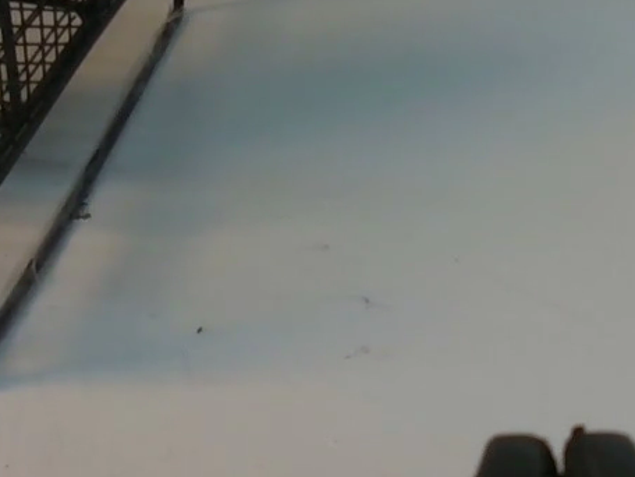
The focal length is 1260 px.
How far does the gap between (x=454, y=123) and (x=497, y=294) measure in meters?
0.106

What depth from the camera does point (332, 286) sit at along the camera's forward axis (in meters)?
0.391

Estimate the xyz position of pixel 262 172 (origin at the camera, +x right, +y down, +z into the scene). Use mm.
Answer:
(-19, -23, 444)

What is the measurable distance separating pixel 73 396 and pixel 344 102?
0.180 metres

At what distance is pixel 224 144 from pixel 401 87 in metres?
0.080

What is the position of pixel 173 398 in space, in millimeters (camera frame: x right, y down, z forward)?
(-38, 43, 350)

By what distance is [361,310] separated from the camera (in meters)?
0.382

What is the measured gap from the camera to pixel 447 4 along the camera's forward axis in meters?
0.559

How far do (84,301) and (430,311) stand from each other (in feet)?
0.333

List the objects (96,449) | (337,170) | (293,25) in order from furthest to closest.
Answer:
(293,25) → (337,170) → (96,449)

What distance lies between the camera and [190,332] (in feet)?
1.224

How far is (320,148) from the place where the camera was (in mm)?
459

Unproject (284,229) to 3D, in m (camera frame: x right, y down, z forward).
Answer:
(-0.010, -0.003, 0.415)

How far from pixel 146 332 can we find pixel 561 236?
0.138 metres

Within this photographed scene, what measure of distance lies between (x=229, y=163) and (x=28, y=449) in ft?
0.474

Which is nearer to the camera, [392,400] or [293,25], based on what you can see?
[392,400]

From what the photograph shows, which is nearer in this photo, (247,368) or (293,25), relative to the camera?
(247,368)

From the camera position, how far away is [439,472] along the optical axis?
12.90 inches

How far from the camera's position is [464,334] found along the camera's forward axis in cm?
37.2

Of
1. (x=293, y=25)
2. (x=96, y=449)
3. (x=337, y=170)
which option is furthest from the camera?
(x=293, y=25)

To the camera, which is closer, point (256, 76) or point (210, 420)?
point (210, 420)

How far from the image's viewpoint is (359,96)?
49.0cm

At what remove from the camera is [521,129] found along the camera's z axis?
472 millimetres
